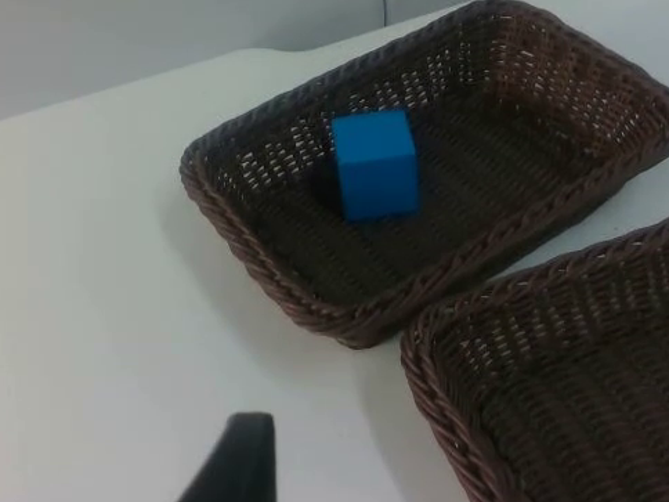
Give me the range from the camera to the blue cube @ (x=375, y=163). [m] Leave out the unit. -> 0.529
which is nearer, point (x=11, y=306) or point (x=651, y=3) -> point (x=11, y=306)
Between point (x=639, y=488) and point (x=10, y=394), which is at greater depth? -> point (x=10, y=394)
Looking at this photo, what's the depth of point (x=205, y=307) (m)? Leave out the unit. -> 0.549
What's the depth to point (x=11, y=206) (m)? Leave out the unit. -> 0.623
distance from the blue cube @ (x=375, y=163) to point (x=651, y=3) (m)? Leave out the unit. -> 0.342
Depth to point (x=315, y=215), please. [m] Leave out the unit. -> 0.572
